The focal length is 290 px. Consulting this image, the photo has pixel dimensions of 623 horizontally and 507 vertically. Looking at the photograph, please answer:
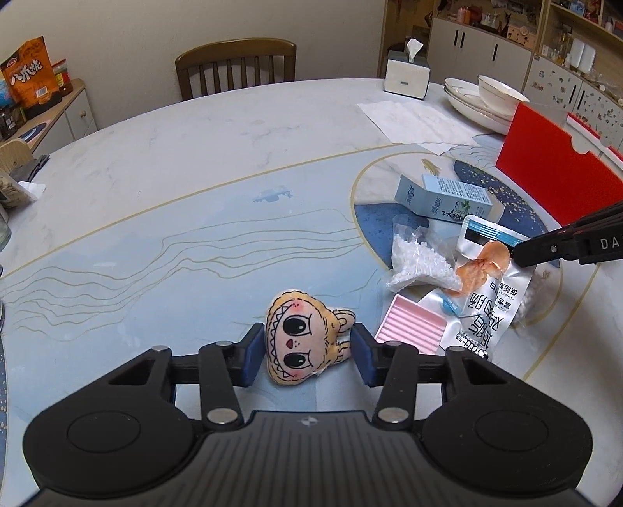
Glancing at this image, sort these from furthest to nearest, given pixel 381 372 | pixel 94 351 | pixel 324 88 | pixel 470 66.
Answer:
pixel 470 66, pixel 324 88, pixel 94 351, pixel 381 372

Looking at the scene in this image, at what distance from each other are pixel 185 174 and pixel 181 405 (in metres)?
0.239

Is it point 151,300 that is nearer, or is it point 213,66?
point 151,300

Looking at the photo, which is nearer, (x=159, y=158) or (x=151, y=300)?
(x=151, y=300)

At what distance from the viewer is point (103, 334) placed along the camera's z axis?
0.170 meters

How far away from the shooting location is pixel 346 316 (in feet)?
0.511

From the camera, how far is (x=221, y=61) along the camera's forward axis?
88.8 centimetres

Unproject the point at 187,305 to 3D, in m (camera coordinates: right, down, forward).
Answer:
(-0.085, 0.032, 0.191)

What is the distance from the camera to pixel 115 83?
0.743 meters

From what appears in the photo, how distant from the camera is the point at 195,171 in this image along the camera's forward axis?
0.297 metres

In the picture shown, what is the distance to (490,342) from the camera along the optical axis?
0.170 m

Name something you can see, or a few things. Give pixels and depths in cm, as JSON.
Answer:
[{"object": "tabletop", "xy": [155, 203], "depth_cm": 26.2}]

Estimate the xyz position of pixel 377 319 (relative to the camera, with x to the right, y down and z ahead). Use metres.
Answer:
(0.046, 0.040, 0.190)

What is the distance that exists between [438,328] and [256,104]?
42.3cm

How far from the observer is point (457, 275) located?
19.5 centimetres

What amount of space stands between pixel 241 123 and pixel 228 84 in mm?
806

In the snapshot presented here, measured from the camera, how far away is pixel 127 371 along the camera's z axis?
0.075 metres

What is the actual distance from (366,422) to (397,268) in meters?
0.148
